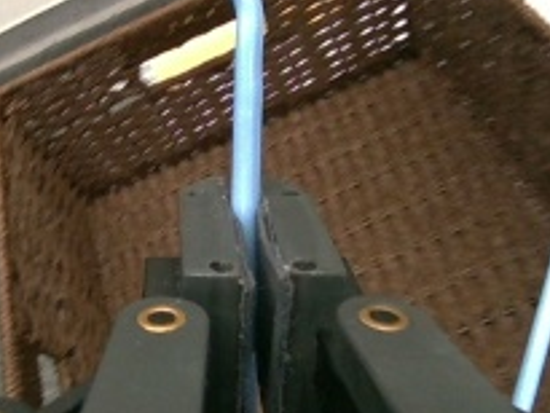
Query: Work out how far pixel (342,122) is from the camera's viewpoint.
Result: 39.4 cm
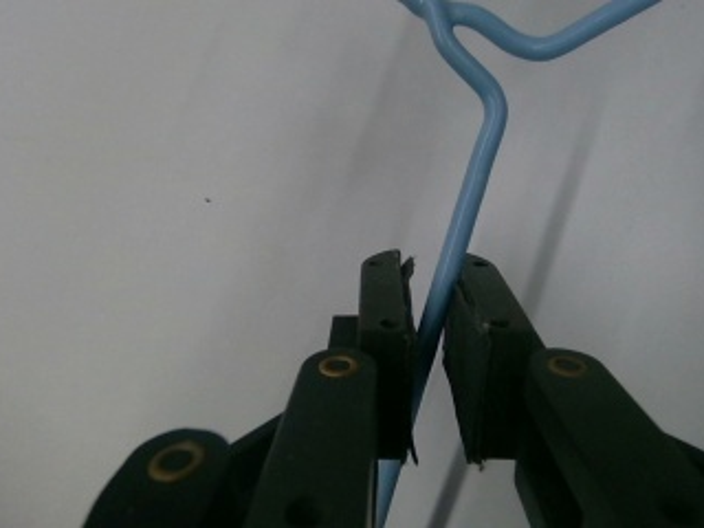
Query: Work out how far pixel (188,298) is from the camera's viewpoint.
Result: 17.4 cm
